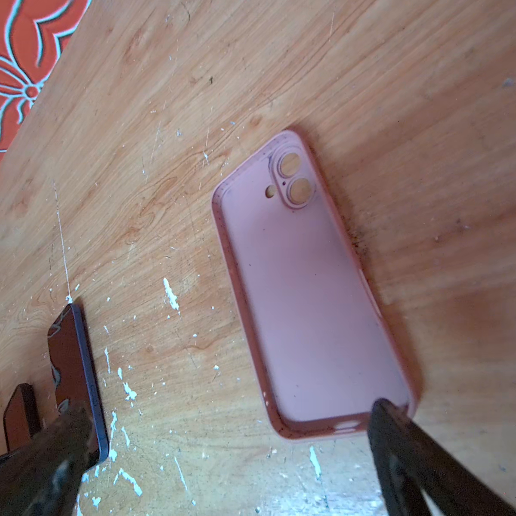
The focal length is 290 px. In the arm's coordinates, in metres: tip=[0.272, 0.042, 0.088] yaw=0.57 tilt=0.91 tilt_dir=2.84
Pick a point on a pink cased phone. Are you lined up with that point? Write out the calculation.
Pink cased phone: pixel (322, 348)
Going straight down, the gripper lands at: (316, 374)
Offset right in the image ≈ 0.004 m
Offset up in the image ≈ 0.013 m
Image right, in the arm's axes = (cos(yaw), sin(yaw)) = (cos(0.57), sin(0.57)) = (0.842, 0.540)
Image up, in the arm's axes = (-sin(yaw), cos(yaw)) = (-0.540, 0.842)
Move = offset right × image right + offset up × image up = 0.004 × (0.842, 0.540) + 0.013 × (-0.540, 0.842) = (-0.004, 0.013) m
Target = tip + move = (0.272, 0.042) + (-0.004, 0.013) = (0.268, 0.055) m
Distance to move = √((-0.004)² + 0.013²) = 0.014 m
Lined up (within 0.02 m)? 0.014 < 0.02, so yes
